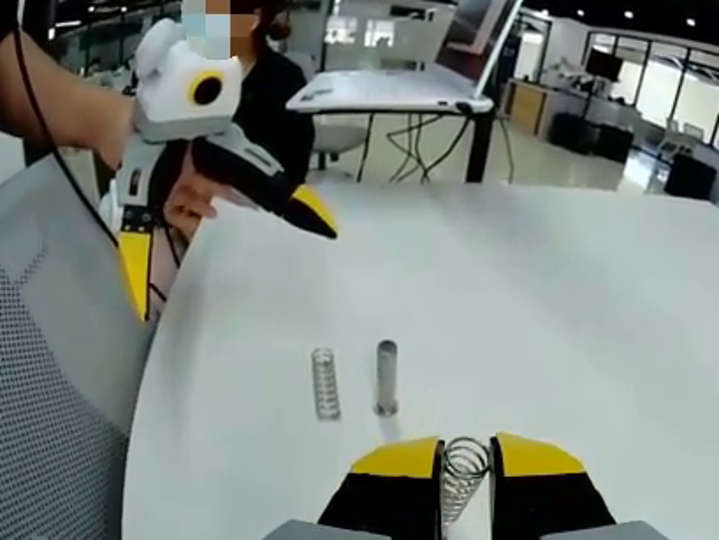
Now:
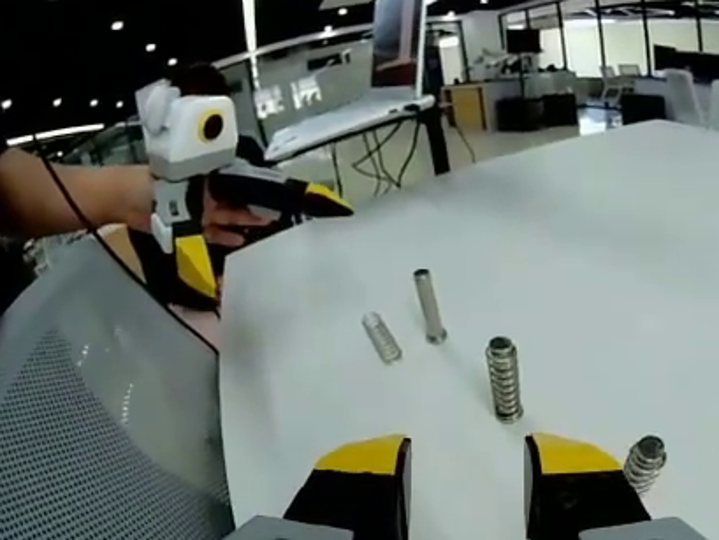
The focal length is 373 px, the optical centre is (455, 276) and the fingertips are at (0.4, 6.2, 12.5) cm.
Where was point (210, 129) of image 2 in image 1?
[203, 93]
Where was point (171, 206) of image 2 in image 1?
[133, 177]
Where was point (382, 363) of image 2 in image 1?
[316, 416]
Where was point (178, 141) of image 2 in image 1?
[162, 98]
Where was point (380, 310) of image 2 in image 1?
[335, 348]
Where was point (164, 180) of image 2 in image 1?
[139, 135]
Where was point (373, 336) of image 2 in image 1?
[317, 376]
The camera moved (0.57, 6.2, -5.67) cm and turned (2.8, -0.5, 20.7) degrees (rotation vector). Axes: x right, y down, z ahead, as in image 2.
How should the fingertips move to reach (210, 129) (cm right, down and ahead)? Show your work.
Match in image 1: (203, 93)
Lens distortion: too large to triangulate
Depth by eye: about 20.3 cm
Right of the camera: about -17.0 cm
Down from the camera: about -10.2 cm
From the fingertips = (right, down, depth) - fingertips = (-17.0, -10.2, 20.3) - (0.4, 6.2, 12.5) = (-17.4, -16.4, 7.8) cm
Is that point where the fingertips would close? no
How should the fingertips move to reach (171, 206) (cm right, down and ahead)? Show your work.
Match in image 1: (133, 177)
Lens distortion: too large to triangulate
Depth by eye: about 21.0 cm
Right of the camera: about -20.7 cm
Down from the camera: about -5.1 cm
From the fingertips = (right, down, depth) - fingertips = (-20.7, -5.1, 21.0) - (0.4, 6.2, 12.5) = (-21.1, -11.3, 8.5) cm
Is that point where the fingertips would close? no
